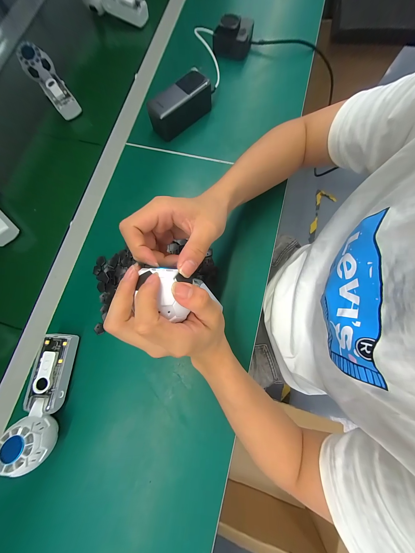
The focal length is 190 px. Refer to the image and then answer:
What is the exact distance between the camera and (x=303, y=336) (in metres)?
0.401

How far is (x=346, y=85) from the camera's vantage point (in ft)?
2.590

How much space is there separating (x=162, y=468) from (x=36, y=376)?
0.758 ft

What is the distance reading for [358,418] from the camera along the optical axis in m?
0.220

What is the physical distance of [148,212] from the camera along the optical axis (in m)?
0.164

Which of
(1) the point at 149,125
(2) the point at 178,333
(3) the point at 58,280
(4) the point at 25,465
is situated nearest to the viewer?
(2) the point at 178,333

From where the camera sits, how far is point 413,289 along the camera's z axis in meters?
0.164

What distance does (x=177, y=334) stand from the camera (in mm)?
146

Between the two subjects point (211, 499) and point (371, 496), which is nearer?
point (371, 496)

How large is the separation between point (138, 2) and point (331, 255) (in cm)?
78.4

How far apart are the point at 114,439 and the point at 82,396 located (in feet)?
0.270

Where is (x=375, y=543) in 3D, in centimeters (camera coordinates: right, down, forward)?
(15.2, 24.2, 16.9)

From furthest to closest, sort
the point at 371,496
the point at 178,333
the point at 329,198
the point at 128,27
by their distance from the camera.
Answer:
the point at 329,198 → the point at 128,27 → the point at 371,496 → the point at 178,333

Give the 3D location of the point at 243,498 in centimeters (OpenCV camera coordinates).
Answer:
(14.8, 90.9, 76.2)

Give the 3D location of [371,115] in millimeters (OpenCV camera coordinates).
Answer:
(186, -182, 211)

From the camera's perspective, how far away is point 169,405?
294 millimetres

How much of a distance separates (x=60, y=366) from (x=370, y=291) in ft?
1.425

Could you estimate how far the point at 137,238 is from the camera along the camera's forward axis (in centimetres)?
16.2

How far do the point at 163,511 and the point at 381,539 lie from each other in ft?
0.873

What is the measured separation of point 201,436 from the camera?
0.283m

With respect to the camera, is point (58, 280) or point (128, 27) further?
point (128, 27)

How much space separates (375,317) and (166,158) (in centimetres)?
45.2

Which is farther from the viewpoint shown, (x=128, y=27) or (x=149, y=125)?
(x=128, y=27)
